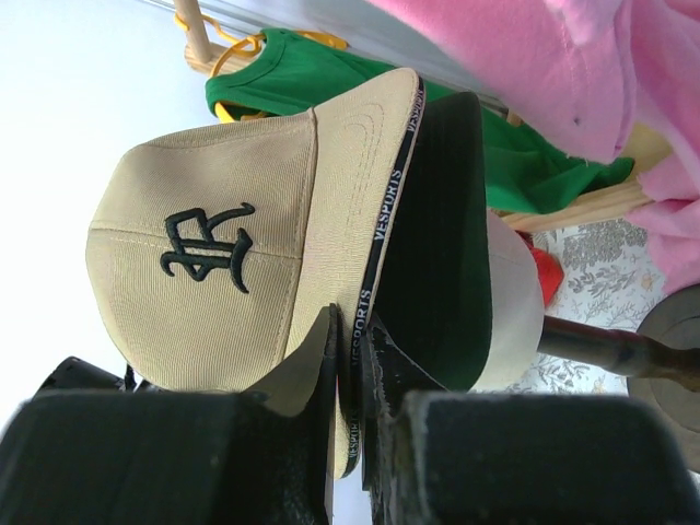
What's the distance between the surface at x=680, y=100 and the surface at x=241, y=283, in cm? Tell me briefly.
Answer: Straight-line distance, the surface at x=680, y=100 to the surface at x=241, y=283: 24.7 centimetres.
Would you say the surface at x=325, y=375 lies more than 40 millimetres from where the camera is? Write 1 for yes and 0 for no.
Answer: 1
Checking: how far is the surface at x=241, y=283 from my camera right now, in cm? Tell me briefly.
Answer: The estimated depth of the surface at x=241, y=283 from the camera is 19.6 centimetres.
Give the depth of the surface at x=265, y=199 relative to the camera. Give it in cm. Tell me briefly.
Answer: The surface at x=265, y=199 has a depth from the camera of 20.1 centimetres.
